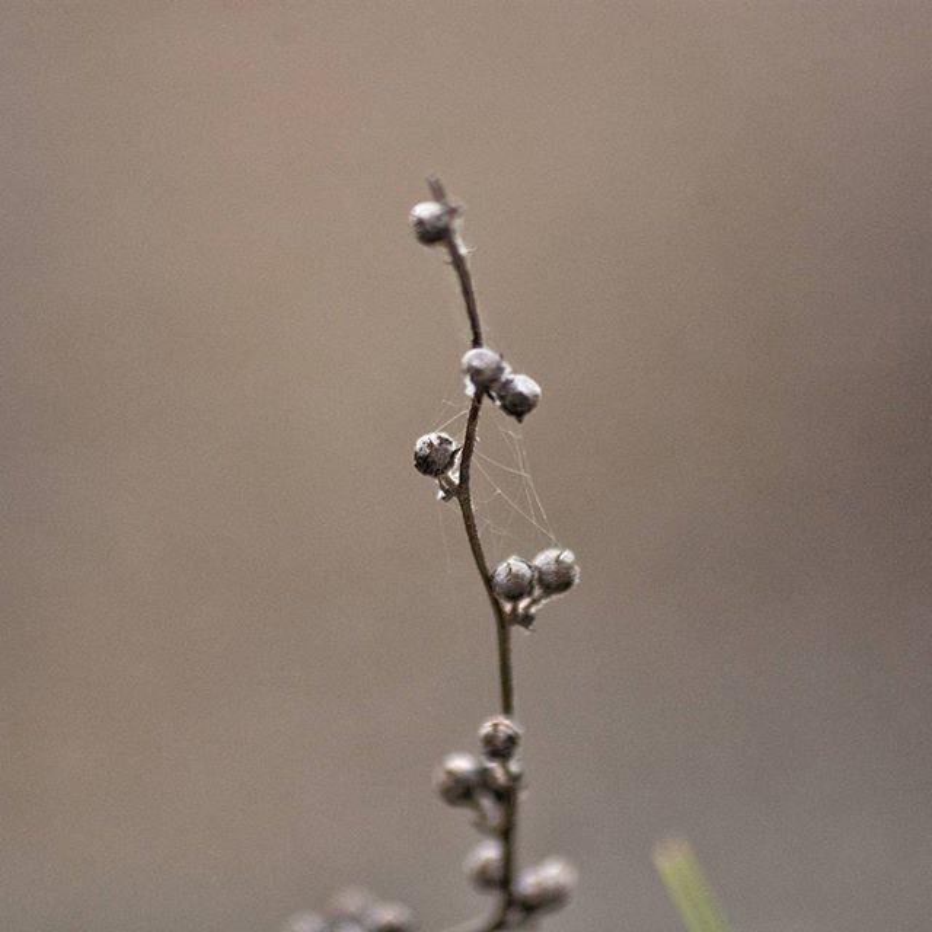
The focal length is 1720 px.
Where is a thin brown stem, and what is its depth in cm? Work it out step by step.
Location: (485, 574)
Opposite edges: (433, 178), (503, 923)
Size in the image = sqrt((503 - 433)**2 + (923 - 178)**2) = 748 px
Actual size ~ 4.8 cm
Distance from the camera = focal length * actual size / size in the image = 1720 * 4.8 / 748 = 11.0 cm
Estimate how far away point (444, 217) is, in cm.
10.3
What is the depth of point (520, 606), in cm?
11.3
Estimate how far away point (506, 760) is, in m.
0.116
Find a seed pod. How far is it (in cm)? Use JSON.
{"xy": [546, 884], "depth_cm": 12.5}
